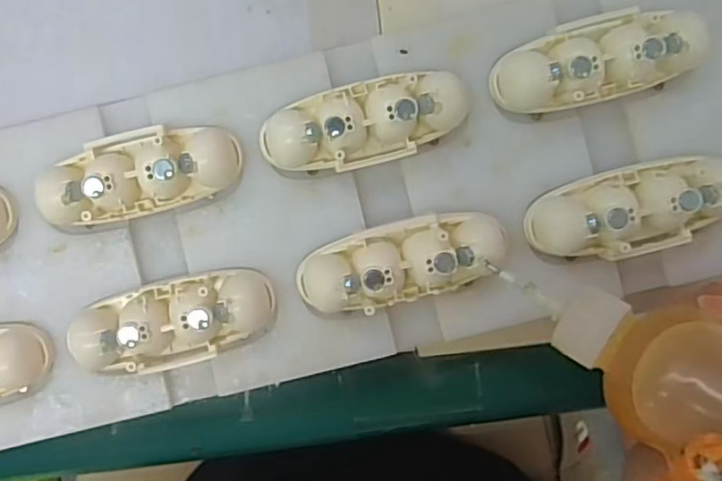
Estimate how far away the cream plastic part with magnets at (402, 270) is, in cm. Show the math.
Edge pixels: (298, 292), (505, 232)
Actual size: about 6.6 cm
Size in pixels = sqrt((505 - 298)^2 + (292 - 232)^2) = 216 px
Focal length: about 650 px
Distance = focal length * actual size / size in pixels = 650 * 6.6 / 216 = 19.9 cm
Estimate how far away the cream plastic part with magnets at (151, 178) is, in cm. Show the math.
Edge pixels: (35, 200), (241, 148)
Actual size: about 6.5 cm
Size in pixels = sqrt((241 - 35)^2 + (200 - 148)^2) = 212 px
Distance = focal length * actual size / size in pixels = 650 * 6.5 / 212 = 19.9 cm
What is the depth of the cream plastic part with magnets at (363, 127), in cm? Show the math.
Edge pixels: (259, 150), (469, 99)
Actual size: about 6.6 cm
Size in pixels = sqrt((469 - 259)^2 + (150 - 99)^2) = 216 px
Distance = focal length * actual size / size in pixels = 650 * 6.6 / 216 = 19.9 cm
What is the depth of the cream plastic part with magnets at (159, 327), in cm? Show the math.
Edge pixels: (67, 348), (275, 299)
Actual size: about 6.5 cm
Size in pixels = sqrt((275 - 67)^2 + (348 - 299)^2) = 214 px
Distance = focal length * actual size / size in pixels = 650 * 6.5 / 214 = 19.7 cm
